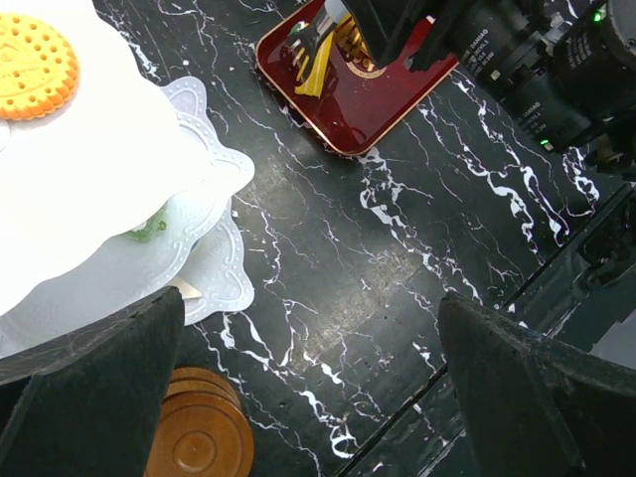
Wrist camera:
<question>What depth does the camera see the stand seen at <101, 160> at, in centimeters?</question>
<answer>Close to 19.3 centimeters.</answer>
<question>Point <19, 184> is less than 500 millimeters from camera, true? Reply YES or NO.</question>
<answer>YES</answer>
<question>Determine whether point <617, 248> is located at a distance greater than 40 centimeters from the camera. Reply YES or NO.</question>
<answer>YES</answer>
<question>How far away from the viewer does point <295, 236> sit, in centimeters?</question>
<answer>Approximately 47.3 centimeters.</answer>
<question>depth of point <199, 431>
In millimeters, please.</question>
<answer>The depth is 400 millimeters.</answer>
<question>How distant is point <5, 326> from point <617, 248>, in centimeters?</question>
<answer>My estimate is 69.2 centimeters.</answer>
